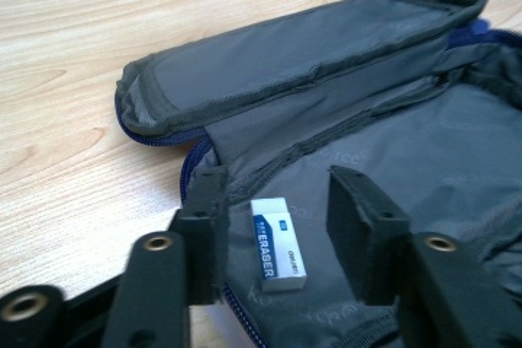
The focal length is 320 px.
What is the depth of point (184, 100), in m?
0.16
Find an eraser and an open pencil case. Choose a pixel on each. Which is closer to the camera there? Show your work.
Eraser: at (277, 244), depth: about 13.7 cm
Open pencil case: at (405, 137), depth: about 18.3 cm
Comparison: 13.7 < 18.3
Closer: eraser
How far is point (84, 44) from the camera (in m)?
0.23
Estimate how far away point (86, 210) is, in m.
0.17
